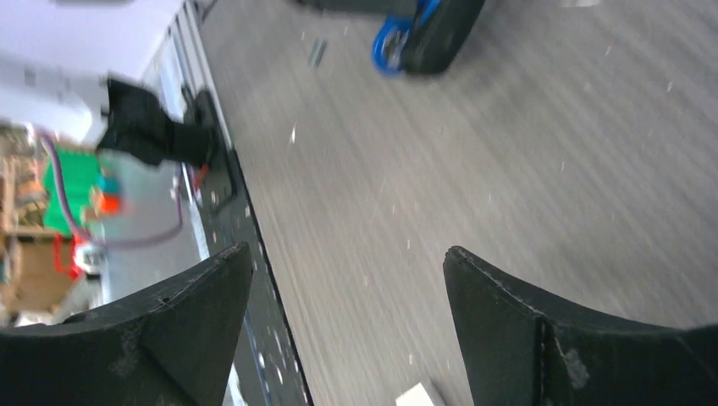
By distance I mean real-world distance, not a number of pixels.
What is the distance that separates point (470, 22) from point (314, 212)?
9.12 inches

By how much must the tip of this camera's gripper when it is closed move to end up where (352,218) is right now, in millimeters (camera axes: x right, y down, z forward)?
(1, -7, 207)

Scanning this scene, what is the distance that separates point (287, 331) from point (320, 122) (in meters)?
0.23

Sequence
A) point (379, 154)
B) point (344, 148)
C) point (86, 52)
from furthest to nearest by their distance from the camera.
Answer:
point (86, 52) → point (344, 148) → point (379, 154)

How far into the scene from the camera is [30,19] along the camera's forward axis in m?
0.58

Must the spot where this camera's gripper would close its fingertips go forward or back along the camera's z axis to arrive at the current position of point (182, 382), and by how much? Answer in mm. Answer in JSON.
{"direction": "back", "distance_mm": 61}

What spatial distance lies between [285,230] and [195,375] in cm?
32.3

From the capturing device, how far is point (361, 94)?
365 mm

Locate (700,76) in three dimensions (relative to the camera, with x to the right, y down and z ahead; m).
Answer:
(0.197, -0.075, 0.206)

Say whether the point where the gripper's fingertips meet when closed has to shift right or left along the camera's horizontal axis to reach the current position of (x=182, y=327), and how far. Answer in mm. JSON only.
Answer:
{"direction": "left", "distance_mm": 39}

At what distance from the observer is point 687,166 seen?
206 mm

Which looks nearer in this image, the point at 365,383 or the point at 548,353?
the point at 548,353

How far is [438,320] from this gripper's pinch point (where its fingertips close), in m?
0.17

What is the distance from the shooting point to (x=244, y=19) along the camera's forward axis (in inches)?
20.39

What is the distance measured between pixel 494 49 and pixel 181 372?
0.30 meters

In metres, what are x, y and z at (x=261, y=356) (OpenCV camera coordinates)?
(-0.107, 0.171, 0.419)

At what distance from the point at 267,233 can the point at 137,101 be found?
0.22m

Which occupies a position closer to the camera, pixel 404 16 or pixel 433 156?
pixel 404 16

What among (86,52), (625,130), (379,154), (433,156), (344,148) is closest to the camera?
(625,130)

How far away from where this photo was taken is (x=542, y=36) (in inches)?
10.33

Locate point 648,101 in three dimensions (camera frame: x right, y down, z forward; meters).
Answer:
(0.179, -0.064, 0.220)

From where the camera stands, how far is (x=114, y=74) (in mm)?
707

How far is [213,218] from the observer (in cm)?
50.8

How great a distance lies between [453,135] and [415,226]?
81 millimetres

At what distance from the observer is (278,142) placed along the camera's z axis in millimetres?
442

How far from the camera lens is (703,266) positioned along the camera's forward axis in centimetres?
19.8

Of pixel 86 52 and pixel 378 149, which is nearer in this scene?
pixel 378 149
